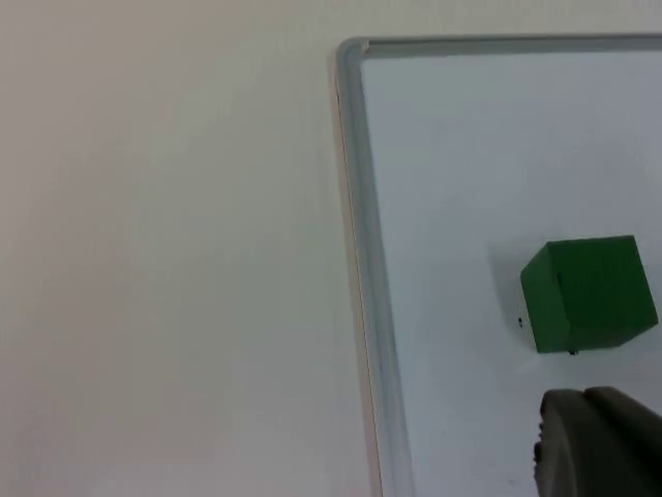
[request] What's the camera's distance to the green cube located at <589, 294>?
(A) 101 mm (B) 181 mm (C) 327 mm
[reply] C
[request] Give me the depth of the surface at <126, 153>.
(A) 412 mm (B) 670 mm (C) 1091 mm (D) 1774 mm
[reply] A
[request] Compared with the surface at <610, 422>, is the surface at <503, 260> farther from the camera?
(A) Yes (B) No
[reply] A
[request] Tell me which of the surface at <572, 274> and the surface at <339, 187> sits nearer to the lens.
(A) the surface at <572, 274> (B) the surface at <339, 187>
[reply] A
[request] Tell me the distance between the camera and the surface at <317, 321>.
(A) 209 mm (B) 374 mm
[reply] B
